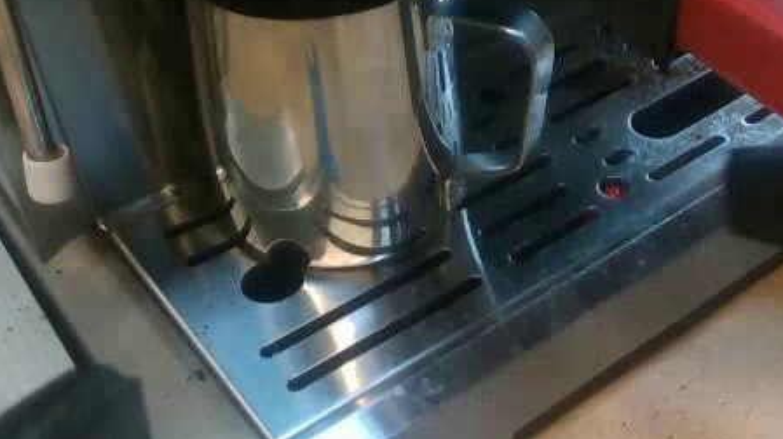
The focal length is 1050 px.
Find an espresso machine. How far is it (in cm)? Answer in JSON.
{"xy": [342, 377], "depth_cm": 29.4}
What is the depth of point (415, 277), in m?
0.32
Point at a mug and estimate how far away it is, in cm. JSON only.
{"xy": [326, 20], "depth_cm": 27.1}
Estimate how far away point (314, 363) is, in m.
0.30
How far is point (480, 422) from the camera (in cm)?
30.8
